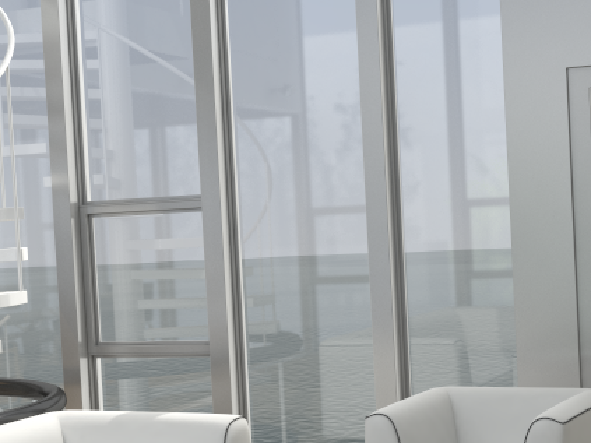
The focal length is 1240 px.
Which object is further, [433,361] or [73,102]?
[73,102]

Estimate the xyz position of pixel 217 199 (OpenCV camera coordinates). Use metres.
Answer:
(-0.40, -0.11, 6.42)

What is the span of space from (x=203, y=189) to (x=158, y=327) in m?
0.82

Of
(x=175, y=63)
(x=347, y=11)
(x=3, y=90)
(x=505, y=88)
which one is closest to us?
(x=505, y=88)

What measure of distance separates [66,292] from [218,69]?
149cm

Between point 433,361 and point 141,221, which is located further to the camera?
point 141,221

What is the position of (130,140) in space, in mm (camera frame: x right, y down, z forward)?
(-878, -432, 6770)

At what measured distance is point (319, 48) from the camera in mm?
6287

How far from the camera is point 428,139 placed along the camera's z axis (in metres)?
6.05

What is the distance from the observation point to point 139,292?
6769mm

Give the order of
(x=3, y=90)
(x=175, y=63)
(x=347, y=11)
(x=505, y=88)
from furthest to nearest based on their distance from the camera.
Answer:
1. (x=3, y=90)
2. (x=175, y=63)
3. (x=347, y=11)
4. (x=505, y=88)

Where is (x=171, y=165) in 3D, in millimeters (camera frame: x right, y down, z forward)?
(-654, -294, 6669)

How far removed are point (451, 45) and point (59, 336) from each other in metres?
2.74

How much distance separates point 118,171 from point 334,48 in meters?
1.41

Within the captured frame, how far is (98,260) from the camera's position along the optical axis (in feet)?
22.6

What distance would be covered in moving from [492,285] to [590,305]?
51 centimetres

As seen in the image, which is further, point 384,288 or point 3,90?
point 3,90

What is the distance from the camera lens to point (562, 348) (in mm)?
5664

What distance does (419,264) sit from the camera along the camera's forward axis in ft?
19.9

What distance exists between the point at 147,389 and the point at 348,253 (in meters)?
1.40

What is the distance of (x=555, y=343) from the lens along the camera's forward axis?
18.6 feet

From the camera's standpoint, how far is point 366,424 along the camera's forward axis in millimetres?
4798

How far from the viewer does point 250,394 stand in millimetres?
6492
